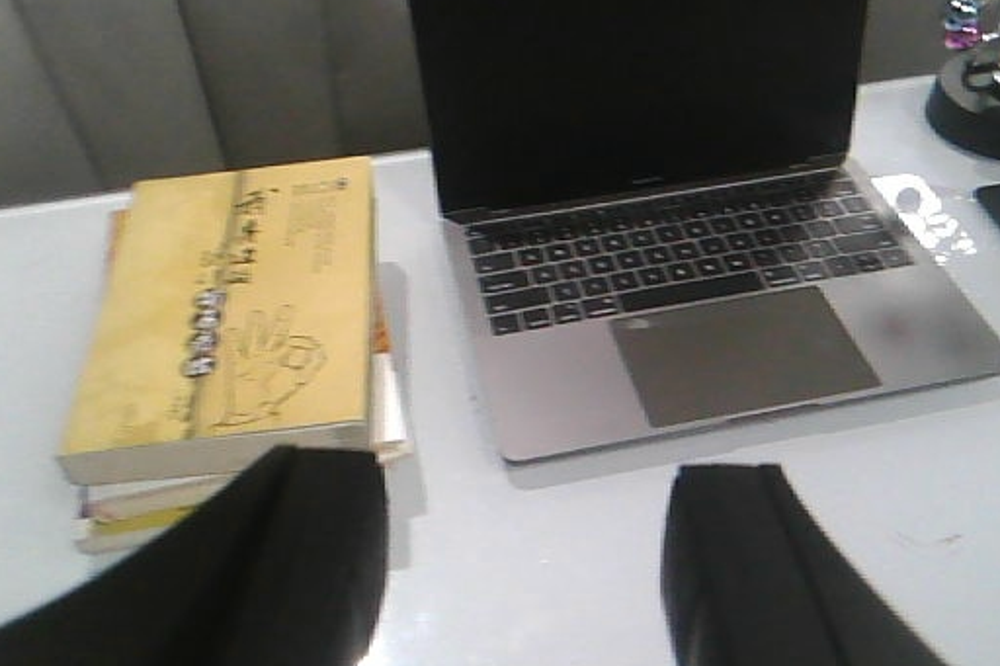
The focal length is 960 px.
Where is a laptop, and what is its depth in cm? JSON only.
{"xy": [680, 260], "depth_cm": 61.3}
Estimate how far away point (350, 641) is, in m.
0.087
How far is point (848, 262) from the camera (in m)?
0.612
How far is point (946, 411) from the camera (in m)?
0.538
